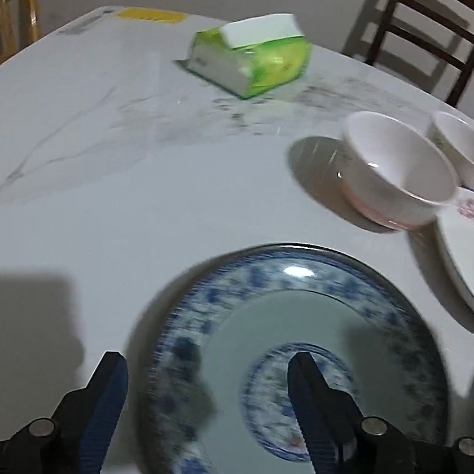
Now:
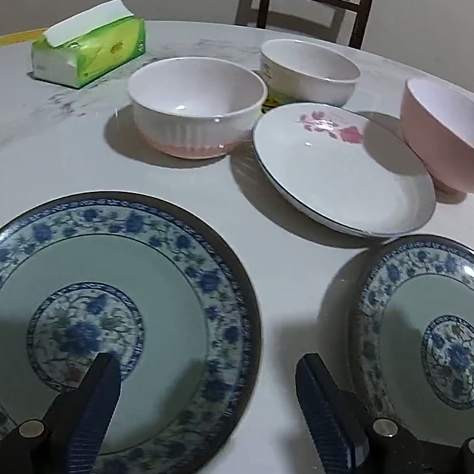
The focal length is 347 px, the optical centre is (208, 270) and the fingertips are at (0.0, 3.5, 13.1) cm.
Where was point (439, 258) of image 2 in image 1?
out of view
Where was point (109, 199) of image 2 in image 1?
[328, 258]
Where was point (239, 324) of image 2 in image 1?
[433, 404]
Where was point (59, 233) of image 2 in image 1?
[275, 282]
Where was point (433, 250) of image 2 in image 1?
out of view
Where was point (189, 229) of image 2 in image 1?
[399, 307]
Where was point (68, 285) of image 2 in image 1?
[286, 344]
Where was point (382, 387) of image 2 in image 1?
out of view
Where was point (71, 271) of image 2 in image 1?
[287, 327]
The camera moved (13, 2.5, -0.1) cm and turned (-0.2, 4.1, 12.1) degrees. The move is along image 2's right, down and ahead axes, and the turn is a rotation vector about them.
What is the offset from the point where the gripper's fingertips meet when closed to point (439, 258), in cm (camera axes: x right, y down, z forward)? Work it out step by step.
Match in image 1: out of view, so can't triangulate
Depth by eye ≈ 23.3 cm
Right of the camera ≈ 18.5 cm
Down from the camera ≈ -1.0 cm
From the fingertips = (right, down, depth) - fingertips = (18.5, -1.0, 23.3) - (0.0, 3.5, 13.1) = (18.5, -4.5, 10.2) cm
Would closing now pinch that exact spot? no
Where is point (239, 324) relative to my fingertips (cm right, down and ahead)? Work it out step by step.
Match in image 1: (433, 404)
Lens distortion: too large to triangulate
Depth by eye ≈ 19.1 cm
Right of the camera = (x - centre x) · depth / focal length = (239 - 208) · 19.1 / 347 = 1.7 cm
Down from the camera = (y - centre y) · depth / focal length = (324 - 270) · 19.1 / 347 = 3.0 cm
From the fingertips = (right, down, depth) - fingertips = (1.7, 3.0, 19.1) - (0.0, 3.5, 13.1) = (1.7, -0.5, 6.0) cm
Would closing now pinch that exact spot? no
